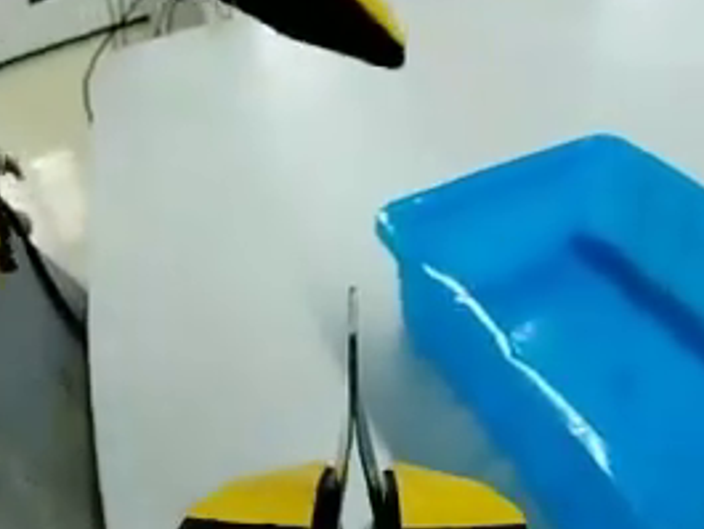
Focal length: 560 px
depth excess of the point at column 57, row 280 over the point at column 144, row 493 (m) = 0.08
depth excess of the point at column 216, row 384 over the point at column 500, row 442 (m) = 0.04
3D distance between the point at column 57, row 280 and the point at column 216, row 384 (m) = 0.11
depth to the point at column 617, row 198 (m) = 0.22
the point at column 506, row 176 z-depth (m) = 0.21
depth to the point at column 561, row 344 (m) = 0.20
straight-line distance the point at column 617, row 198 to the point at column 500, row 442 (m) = 0.12
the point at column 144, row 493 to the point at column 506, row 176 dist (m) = 0.18
